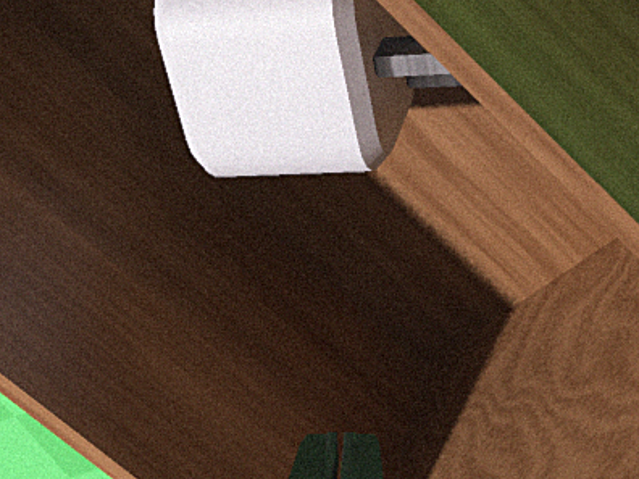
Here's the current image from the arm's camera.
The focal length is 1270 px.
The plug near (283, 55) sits 21.6 centimetres from the camera.
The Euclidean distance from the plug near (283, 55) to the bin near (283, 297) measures 7.7 centimetres.
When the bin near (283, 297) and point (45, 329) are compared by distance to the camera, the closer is point (45, 329).
